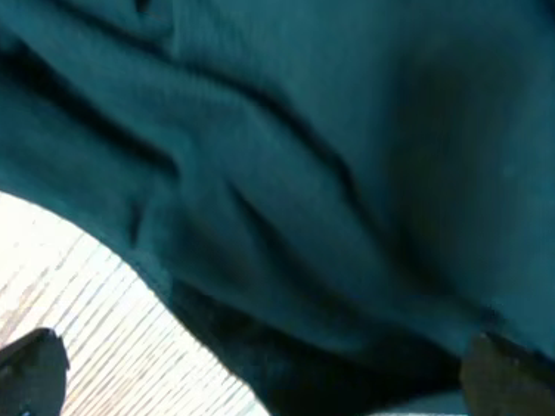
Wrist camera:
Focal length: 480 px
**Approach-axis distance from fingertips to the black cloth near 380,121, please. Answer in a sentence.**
Measured along the approach axis, the fingertips are short of the black cloth near 380,121 by 0.066 metres.

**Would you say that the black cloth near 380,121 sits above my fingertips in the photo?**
Yes.

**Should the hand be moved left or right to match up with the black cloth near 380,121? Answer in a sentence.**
In the photo, the black cloth near 380,121 is found to the right of the gripper.

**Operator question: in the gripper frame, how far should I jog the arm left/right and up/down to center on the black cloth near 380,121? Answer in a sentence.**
Aligning the claw with the black cloth near 380,121 in the tool frame takes 0.035 metres right and 0.028 metres up.

